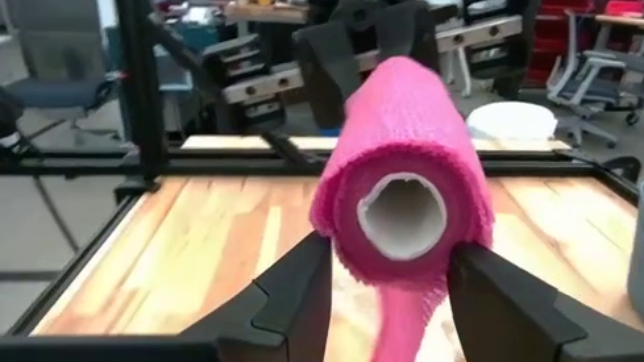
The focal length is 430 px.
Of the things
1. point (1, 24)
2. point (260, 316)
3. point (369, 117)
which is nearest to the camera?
point (260, 316)

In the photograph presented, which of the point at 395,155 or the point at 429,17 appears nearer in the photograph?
the point at 395,155

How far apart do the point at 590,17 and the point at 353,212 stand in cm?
414.8

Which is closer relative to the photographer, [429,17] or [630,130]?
[429,17]

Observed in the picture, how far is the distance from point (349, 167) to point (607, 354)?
0.063 metres

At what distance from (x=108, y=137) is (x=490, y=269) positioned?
304.2cm

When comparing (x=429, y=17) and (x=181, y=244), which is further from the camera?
(x=181, y=244)

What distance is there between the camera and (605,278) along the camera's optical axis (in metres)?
0.446

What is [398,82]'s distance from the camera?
0.459 feet

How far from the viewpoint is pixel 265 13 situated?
89.37 inches

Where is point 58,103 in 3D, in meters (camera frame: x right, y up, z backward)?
(-1.509, 0.448, -2.540)

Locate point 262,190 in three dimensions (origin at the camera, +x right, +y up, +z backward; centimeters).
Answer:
(-8.5, -1.3, -63.3)

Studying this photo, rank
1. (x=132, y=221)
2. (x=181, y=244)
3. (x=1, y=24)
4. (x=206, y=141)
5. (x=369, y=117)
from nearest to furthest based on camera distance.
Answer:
1. (x=369, y=117)
2. (x=181, y=244)
3. (x=132, y=221)
4. (x=206, y=141)
5. (x=1, y=24)

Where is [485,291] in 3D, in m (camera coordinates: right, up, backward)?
(0.031, -0.021, -0.079)

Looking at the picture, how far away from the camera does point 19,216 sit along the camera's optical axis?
2168 millimetres

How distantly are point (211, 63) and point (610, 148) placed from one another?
3.650 metres

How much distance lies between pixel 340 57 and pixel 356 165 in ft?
0.404

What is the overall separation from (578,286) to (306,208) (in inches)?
13.31

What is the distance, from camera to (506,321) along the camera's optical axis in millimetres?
72

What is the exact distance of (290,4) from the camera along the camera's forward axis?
7.701 ft

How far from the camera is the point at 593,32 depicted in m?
3.411

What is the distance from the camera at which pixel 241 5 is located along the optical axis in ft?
7.631

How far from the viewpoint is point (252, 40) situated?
9.60 inches
